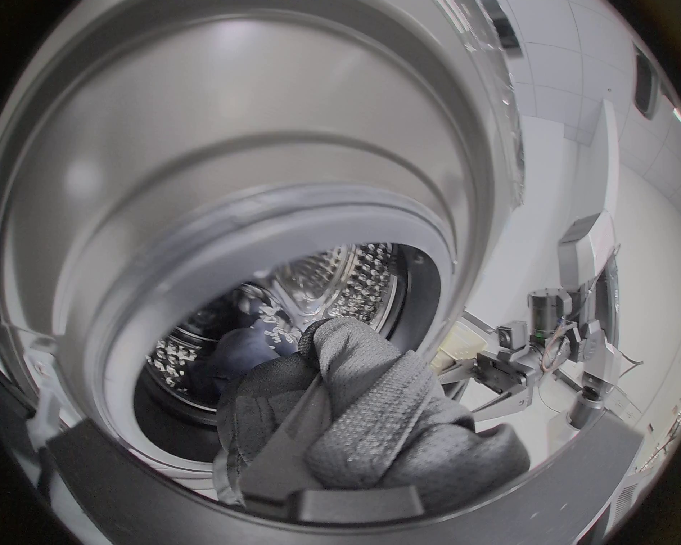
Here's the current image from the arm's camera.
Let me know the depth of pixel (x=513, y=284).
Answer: 169.2 cm
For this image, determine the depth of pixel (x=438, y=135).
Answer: 7.8 cm
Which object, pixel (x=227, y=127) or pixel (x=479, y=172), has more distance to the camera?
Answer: pixel (x=479, y=172)
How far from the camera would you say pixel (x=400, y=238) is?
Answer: 8.7 cm
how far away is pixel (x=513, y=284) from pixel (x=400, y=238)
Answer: 256.8 cm
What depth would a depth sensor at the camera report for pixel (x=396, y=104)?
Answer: 5.7 cm
